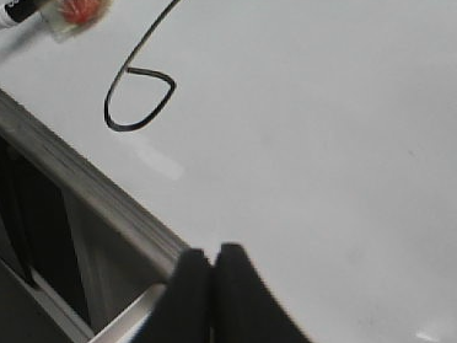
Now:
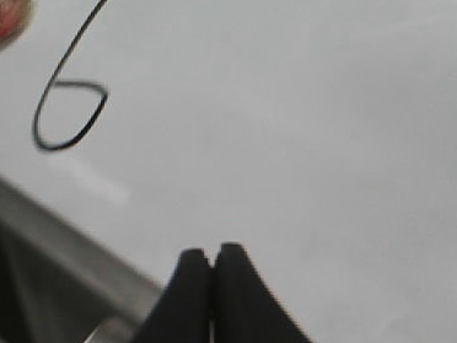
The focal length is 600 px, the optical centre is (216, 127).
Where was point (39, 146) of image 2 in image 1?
[109, 125]
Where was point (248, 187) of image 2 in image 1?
[296, 185]
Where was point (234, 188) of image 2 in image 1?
[282, 185]
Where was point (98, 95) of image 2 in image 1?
[166, 85]
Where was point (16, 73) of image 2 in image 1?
[92, 56]
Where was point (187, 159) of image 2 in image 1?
[241, 153]
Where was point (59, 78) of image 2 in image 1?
[131, 65]
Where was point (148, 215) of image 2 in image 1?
[201, 200]
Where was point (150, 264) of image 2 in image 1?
[200, 245]
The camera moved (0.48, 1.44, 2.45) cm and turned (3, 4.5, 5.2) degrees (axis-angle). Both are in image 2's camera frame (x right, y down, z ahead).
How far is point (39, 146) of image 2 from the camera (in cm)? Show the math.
Same point in image 1: (109, 125)
Lens distortion: small
Corrected for the turn = (109, 125) rotated by (-3, -4.5, -5.2) degrees = (61, 169)
Disparity in y = 169 − 146 = 23 px
Pixels from centre = 169 − 127 = 42 px
Depth = (focal length × move down − pixels from centre × move ahead) ÷ disparity = (600 × 1.44 − 42 × 2.45) ÷ 23 = (864 − 102.9) ÷ 23 = 761.1 ÷ 23 = 33.1 cm
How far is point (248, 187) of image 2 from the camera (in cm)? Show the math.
Same point in image 1: (296, 185)
Lens distortion: small
Corrected for the turn = (296, 185) rotated by (-3, -4.5, -5.2) degrees = (255, 211)
Disparity in y = 211 − 187 = 24 px
Pixels from centre = 211 − 127 = 84 px
Depth = (focal length × move down − pixels from centre × move ahead) ÷ disparity = (600 × 1.44 − 84 × 2.45) ÷ 24 = (864 − 205.8) ÷ 24 = 658.2 ÷ 24 = 27.4 cm
